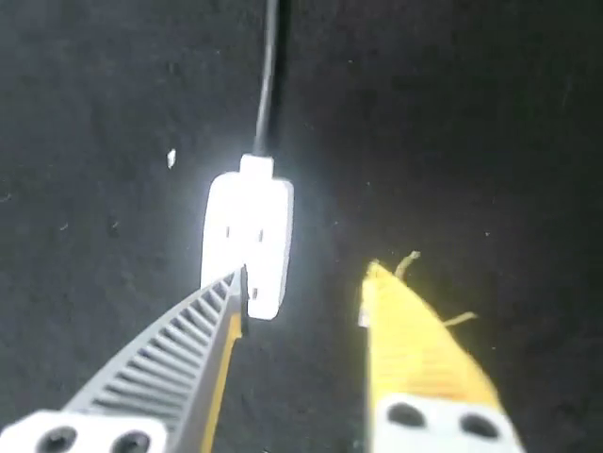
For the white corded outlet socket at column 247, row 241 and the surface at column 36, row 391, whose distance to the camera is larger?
the surface at column 36, row 391
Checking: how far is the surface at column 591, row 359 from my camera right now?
156 millimetres
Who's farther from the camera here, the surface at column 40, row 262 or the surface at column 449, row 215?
the surface at column 40, row 262
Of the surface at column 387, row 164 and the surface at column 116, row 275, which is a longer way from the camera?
the surface at column 116, row 275
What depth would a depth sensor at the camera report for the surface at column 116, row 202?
166 millimetres
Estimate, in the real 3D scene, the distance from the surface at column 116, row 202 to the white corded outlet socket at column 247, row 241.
55 millimetres
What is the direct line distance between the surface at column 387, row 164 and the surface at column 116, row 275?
115 millimetres
